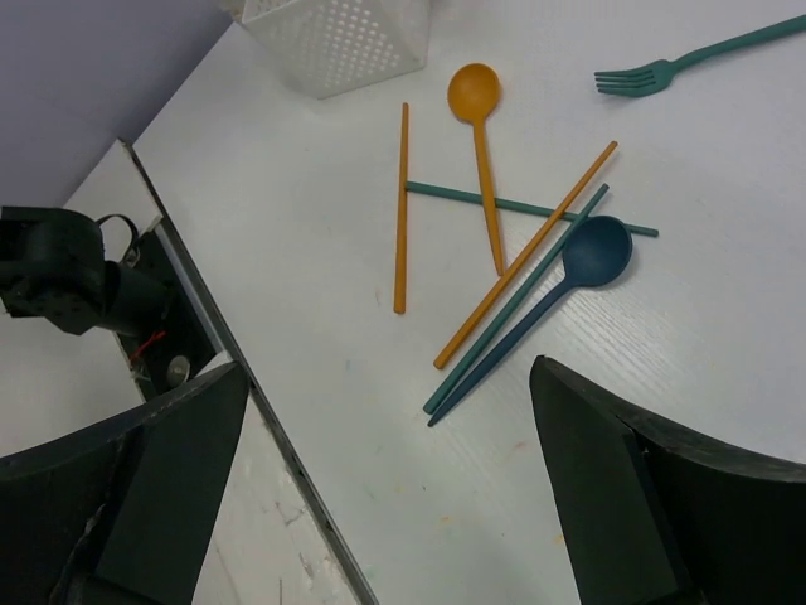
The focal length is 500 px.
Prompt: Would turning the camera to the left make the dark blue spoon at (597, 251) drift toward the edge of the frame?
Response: Yes

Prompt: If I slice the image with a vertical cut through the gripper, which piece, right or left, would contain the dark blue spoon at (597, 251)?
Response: Right

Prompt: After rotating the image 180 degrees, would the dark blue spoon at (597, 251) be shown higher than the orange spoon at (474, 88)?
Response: Yes

